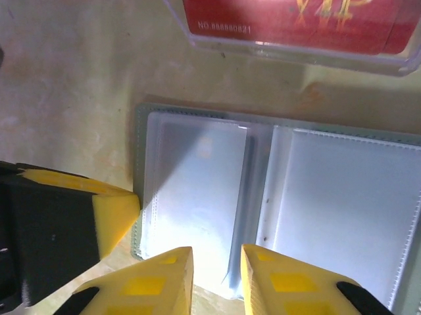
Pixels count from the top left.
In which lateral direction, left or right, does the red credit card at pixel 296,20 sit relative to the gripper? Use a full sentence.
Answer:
Measured against the claw, the red credit card at pixel 296,20 lies right.
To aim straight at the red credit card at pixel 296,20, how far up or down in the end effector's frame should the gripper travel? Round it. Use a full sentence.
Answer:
The vertical component of the red credit card at pixel 296,20's offset from the gripper axis, in the wrist image, is 3 inches up.
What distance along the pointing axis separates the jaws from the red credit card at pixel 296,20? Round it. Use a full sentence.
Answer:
Depth-wise, along the approach, the red credit card at pixel 296,20 lies in front of the fingers by 2 inches.
